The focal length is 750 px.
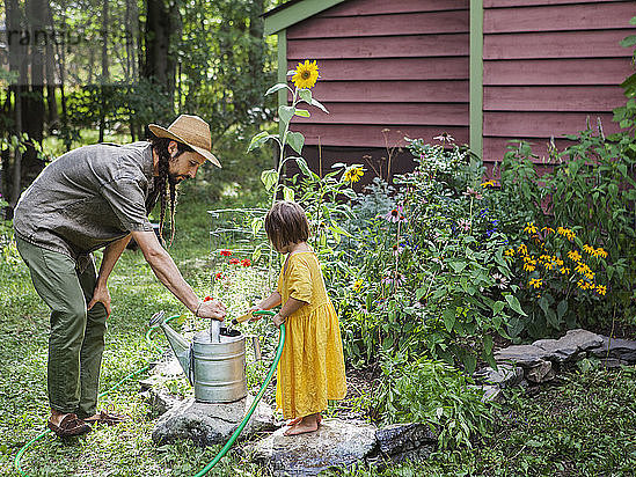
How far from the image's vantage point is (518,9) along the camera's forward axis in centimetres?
546

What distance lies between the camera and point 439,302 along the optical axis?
3.92 metres

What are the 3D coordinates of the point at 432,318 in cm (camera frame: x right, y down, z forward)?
(60, 42, 390)

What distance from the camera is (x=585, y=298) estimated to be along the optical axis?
4.81 meters

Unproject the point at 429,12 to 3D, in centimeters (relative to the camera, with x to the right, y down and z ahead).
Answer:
(90, -183, 606)

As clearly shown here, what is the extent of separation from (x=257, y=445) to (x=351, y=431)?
432 millimetres

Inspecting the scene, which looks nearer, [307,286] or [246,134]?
[307,286]

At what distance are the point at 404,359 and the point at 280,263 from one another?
959mm

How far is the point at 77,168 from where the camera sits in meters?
3.50

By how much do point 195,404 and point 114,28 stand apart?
9.39m

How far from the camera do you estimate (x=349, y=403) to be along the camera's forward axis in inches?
149

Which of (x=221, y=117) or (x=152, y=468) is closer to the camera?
(x=152, y=468)

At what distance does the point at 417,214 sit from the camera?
447cm

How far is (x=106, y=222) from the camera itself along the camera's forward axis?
143 inches

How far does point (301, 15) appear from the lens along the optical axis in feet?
21.0

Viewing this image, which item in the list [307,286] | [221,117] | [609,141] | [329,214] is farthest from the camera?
[221,117]

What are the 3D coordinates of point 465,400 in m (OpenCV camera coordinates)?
(0.70, 0.77, 3.58)

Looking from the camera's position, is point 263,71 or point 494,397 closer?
point 494,397

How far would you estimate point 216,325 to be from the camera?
133 inches

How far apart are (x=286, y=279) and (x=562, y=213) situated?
2178mm

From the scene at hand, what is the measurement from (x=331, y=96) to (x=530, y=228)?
2577mm

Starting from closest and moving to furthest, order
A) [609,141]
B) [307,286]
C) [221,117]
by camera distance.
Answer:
[307,286] < [609,141] < [221,117]

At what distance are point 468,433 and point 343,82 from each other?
12.4ft
